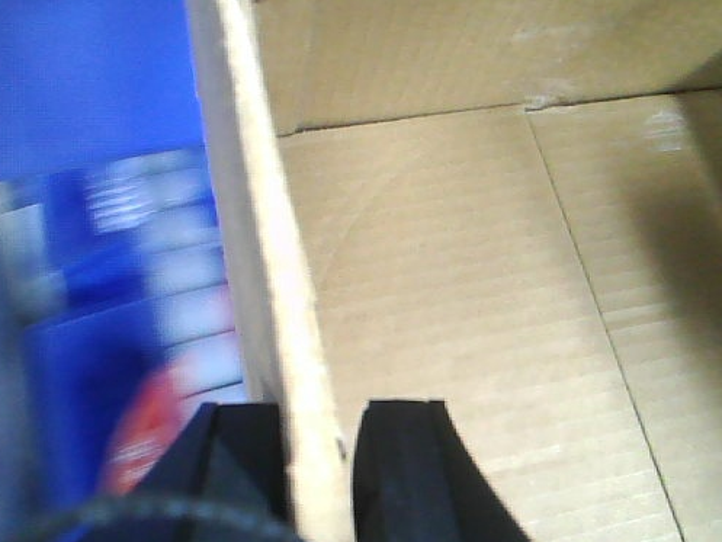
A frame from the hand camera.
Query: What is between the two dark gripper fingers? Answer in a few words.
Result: The edge of a cardboard wall
Query: So how far away from us is the spot at pixel (x=641, y=436) in this picture, in centimeters?
Result: 30.8 cm.
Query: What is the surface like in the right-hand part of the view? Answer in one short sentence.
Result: It is plain brown cardboard with a straight seam running across it.
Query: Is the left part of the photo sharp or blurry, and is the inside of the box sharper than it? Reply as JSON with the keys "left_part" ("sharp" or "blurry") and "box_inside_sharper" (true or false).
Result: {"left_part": "blurry", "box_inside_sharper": true}
